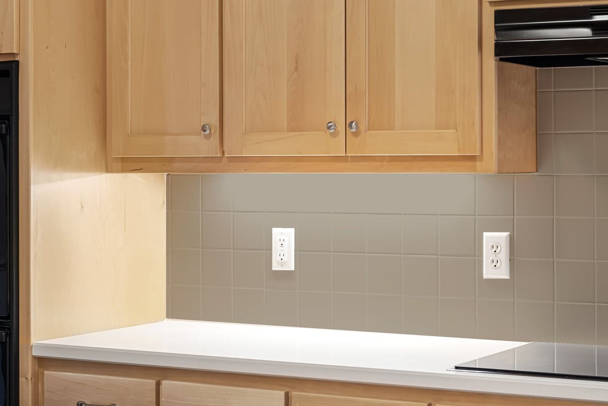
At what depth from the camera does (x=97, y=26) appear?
126 inches

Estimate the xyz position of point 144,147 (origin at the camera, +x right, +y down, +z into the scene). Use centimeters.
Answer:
(-45, -16, 313)

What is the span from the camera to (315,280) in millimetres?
3282

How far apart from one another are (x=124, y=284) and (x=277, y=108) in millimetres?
794

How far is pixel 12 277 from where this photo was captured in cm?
299

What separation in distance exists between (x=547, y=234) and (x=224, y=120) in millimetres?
925

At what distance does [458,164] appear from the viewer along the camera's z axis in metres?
2.72

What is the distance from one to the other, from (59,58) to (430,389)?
1.39 m

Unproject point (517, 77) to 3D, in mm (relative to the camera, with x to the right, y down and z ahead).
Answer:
(543, -321, 2804)

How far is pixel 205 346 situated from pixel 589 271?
3.40 feet

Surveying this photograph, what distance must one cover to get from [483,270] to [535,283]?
0.15 meters

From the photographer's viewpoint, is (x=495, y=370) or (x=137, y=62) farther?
(x=137, y=62)

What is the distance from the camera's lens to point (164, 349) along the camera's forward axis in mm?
2903

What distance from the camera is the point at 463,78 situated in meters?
2.69

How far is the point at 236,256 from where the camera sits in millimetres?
3411

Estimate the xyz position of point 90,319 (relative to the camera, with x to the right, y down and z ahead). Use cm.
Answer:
(-62, 34, 319)

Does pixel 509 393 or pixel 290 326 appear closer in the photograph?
pixel 509 393

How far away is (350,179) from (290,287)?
1.24ft

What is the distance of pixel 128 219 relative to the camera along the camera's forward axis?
3360mm

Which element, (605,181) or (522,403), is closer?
(522,403)

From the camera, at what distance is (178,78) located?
10.1 ft
